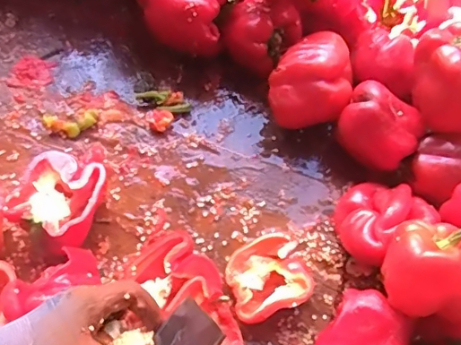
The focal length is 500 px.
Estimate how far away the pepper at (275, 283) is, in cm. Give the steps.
Edge pixels: (234, 310), (312, 276)
Actual span ≈ 8.9 cm
Span in pixels = √((312 − 234)² + (310 − 276)²) = 85 px
Distance = focal length × actual span ÷ span in pixels = 500 × 8.9 ÷ 85 = 52.4 cm
